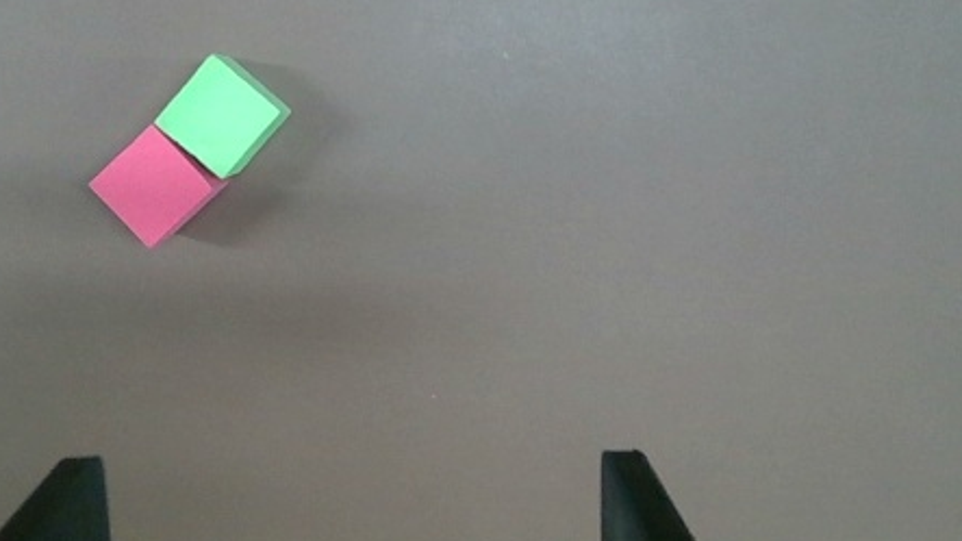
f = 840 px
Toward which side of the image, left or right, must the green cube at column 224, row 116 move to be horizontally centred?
right
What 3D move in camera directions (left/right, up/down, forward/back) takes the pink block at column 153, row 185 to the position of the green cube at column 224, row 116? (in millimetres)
48 mm right, 45 mm up, 5 mm back
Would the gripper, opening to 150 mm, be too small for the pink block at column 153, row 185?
no
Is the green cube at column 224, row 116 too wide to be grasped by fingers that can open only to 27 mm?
yes
